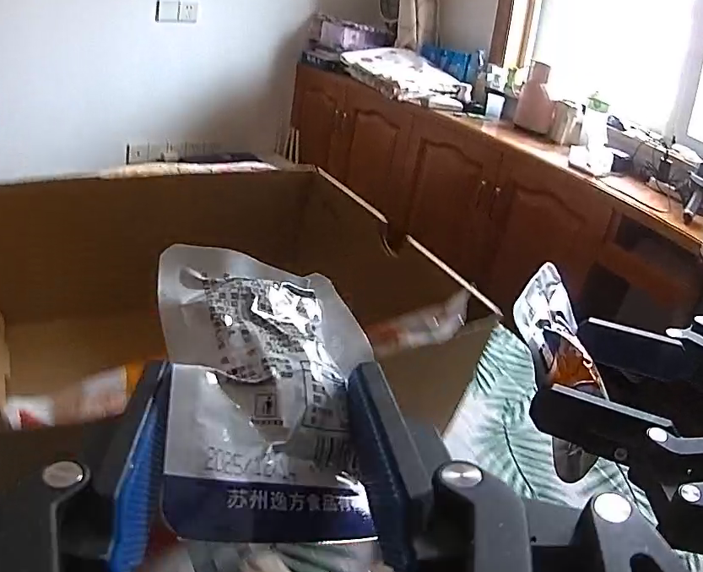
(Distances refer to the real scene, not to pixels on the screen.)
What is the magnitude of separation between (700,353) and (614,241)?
1.154 m

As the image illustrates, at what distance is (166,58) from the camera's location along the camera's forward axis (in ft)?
5.894

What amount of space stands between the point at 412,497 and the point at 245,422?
4.6 cm

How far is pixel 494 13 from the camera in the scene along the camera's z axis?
174.6 centimetres

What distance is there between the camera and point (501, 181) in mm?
1464

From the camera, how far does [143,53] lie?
172.8 centimetres

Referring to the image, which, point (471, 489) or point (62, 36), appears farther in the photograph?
point (62, 36)

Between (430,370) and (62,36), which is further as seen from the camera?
(62,36)

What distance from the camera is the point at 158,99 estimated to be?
6.129 feet

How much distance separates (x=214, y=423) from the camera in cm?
10.6

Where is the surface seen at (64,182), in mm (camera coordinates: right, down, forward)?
(-205, -72, 327)

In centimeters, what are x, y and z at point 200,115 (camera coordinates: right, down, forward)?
(-62.1, -71.2, 201.9)

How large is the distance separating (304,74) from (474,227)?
3.521ft

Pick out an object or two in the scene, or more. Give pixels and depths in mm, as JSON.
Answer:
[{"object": "crumpled silver pouch", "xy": [263, 357], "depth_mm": 115}, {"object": "open cardboard box", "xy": [137, 290], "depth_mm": 405}]

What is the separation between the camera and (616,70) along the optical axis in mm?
1564

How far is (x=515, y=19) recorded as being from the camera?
67.45 inches

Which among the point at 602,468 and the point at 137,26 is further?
the point at 137,26

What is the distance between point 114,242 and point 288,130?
6.743ft
